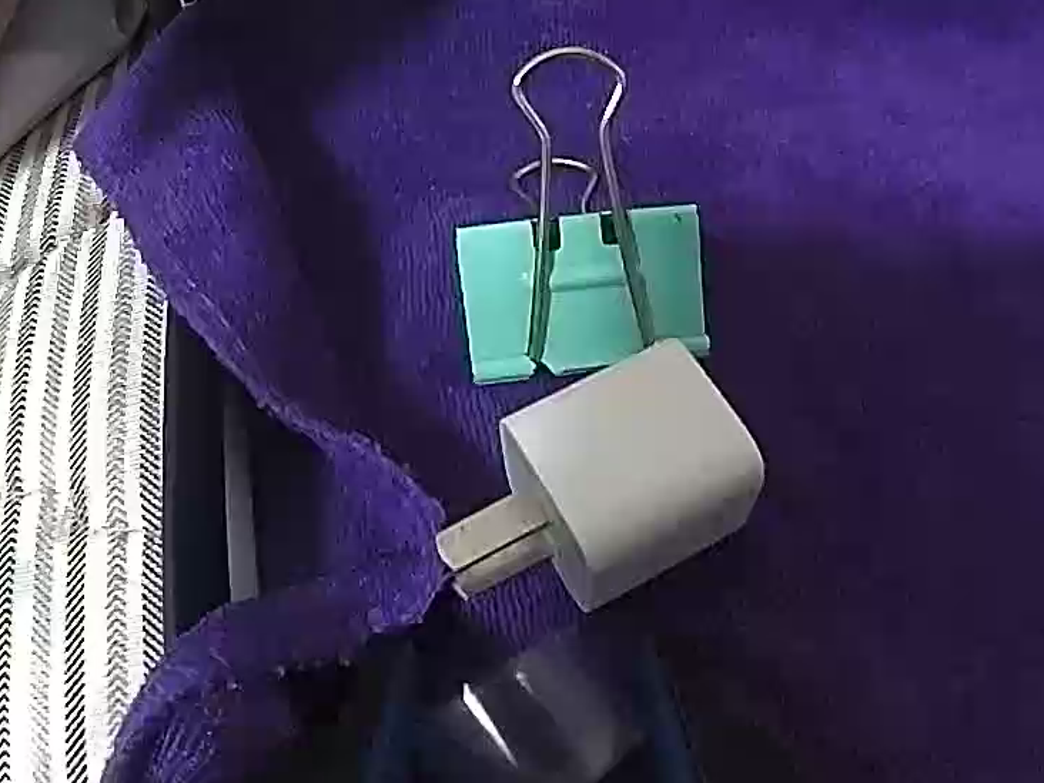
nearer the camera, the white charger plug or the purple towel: The white charger plug.
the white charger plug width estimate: 3.0 cm.
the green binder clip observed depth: 14.4 cm.
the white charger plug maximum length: 4.4 cm.
